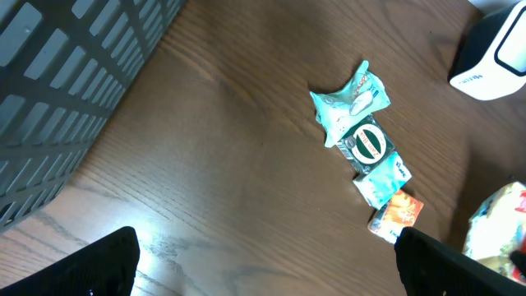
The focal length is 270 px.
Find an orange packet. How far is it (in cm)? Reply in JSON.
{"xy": [397, 216], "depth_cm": 38.2}
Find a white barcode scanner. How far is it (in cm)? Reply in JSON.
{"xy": [488, 76], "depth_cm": 39.2}
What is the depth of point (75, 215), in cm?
31.0
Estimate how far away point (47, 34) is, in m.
0.13
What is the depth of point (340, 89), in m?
0.39
